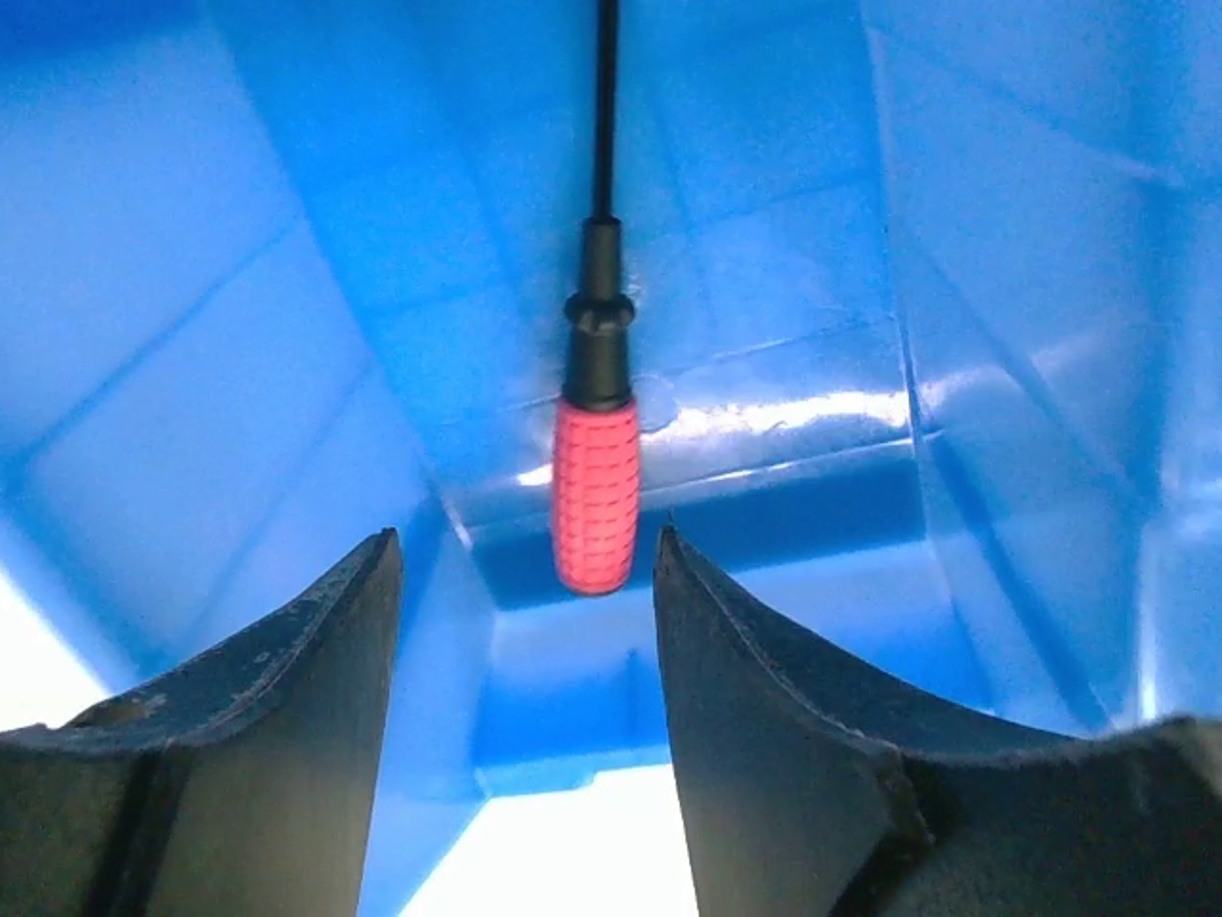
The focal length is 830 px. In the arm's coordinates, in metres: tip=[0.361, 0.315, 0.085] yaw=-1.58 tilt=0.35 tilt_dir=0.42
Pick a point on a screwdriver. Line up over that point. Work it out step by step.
Screwdriver: pixel (596, 459)
Going straight down, the gripper lands at: (564, 402)
Error right in the picture ≈ 0.009 m
Error up in the picture ≈ -0.012 m
Picture right, in the arm's axes = (cos(yaw), sin(yaw)) = (cos(-1.58), sin(-1.58)) = (-0.009, -1.000)
Picture up, in the arm's axes = (-sin(yaw), cos(yaw)) = (1.000, -0.009)
Move = error right * picture right + error up * picture up = 0.009 * (-0.009, -1.000) + (-0.012) * (1.000, -0.009) = (-0.012, -0.009) m
Target = tip + move = (0.361, 0.315) + (-0.012, -0.009) = (0.349, 0.306) m
Distance to move = sqrt((-0.012)^2 + (-0.009)^2) = 0.015 m
Lined up before moving (within 0.02 m)? 0.015 < 0.02, so yes
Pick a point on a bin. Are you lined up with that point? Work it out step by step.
Bin: pixel (197, 344)
Going straight down, the gripper lands at: (564, 402)
Error right in the picture ≈ -0.062 m
Error up in the picture ≈ 0.031 m
Picture right, in the arm's axes = (cos(yaw), sin(yaw)) = (cos(-1.58), sin(-1.58)) = (-0.009, -1.000)
Picture up, in the arm's axes = (-sin(yaw), cos(yaw)) = (1.000, -0.009)
Move = error right * picture right + error up * picture up = -0.062 * (-0.009, -1.000) + 0.031 * (1.000, -0.009) = (0.032, 0.062) m
Target = tip + move = (0.361, 0.315) + (0.032, 0.062) = (0.393, 0.377) m
Distance to move = sqrt(0.032^2 + 0.062^2) = 0.070 m
Lined up (within 0.02 m)? 0.070 >= 0.02, so no
